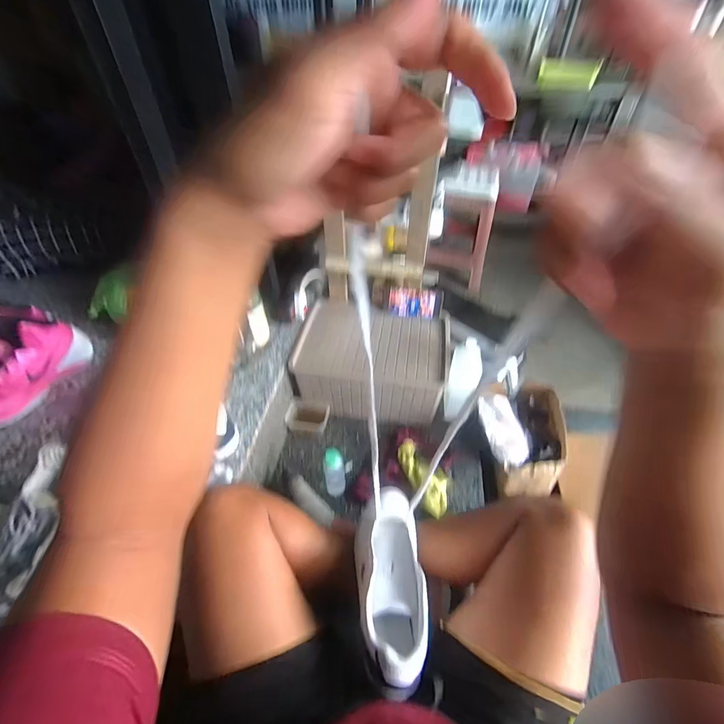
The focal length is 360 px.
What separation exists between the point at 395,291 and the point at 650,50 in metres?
0.88

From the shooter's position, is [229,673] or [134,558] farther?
[229,673]

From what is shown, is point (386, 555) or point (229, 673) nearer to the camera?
point (229, 673)

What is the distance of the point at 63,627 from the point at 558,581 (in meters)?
0.56

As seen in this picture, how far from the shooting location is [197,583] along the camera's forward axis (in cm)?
49.8

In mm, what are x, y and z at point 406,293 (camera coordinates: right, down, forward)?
(125, -189, 993)

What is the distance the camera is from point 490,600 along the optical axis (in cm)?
55.5

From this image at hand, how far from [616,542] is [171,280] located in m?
0.36

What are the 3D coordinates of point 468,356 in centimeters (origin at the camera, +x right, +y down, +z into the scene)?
(26.3, -1.5, 88.8)

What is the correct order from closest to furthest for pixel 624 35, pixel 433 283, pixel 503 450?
pixel 624 35 < pixel 503 450 < pixel 433 283

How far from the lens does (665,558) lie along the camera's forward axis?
0.26 metres

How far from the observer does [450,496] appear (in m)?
0.84

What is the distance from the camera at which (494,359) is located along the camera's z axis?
1033 mm

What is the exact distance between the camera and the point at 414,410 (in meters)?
0.91

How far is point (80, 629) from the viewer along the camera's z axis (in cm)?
19.7

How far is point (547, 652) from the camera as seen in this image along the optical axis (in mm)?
474

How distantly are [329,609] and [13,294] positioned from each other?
4.475 feet

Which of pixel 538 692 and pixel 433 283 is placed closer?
pixel 538 692

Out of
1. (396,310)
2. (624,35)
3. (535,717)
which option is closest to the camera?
(624,35)

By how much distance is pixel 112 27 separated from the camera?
0.49 meters

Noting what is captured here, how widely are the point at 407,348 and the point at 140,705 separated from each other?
807 mm

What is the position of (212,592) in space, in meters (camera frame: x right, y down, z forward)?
(-0.204, 0.315, 0.498)

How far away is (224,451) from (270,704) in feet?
1.29
